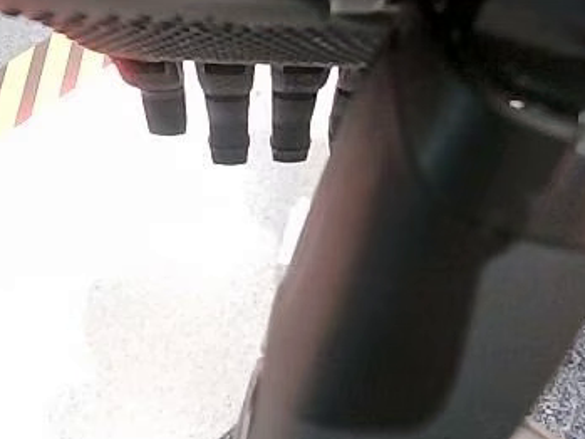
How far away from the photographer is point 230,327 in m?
0.501

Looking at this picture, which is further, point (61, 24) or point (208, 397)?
point (208, 397)

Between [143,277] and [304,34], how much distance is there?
1.532ft

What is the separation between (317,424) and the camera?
0.238 ft

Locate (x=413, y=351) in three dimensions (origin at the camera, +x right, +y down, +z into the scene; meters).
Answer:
(0.015, 0.016, 0.065)

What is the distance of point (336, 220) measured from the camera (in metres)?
0.065

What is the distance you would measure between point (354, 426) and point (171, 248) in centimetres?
45.7

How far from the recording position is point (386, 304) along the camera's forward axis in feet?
0.207

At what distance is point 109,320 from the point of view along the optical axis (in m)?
0.494

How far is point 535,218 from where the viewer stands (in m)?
0.056

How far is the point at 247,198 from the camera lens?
51.8 centimetres

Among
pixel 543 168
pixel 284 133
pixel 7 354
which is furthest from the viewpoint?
pixel 7 354

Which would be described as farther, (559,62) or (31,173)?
(31,173)

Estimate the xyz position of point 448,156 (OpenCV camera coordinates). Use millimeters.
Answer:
(16, -7, 55)

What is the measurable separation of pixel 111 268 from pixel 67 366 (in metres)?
0.099

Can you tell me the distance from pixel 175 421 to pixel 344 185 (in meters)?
0.474

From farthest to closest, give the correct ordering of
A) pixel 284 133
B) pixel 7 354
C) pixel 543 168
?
pixel 7 354 > pixel 284 133 > pixel 543 168

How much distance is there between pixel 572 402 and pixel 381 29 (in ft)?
1.779

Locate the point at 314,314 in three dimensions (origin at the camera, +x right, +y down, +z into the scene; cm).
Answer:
(0.3, 1.2, 6.8)

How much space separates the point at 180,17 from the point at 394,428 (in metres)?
0.061

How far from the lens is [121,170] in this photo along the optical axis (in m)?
0.520

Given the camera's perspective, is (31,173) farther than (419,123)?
Yes

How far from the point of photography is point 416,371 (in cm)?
6.6
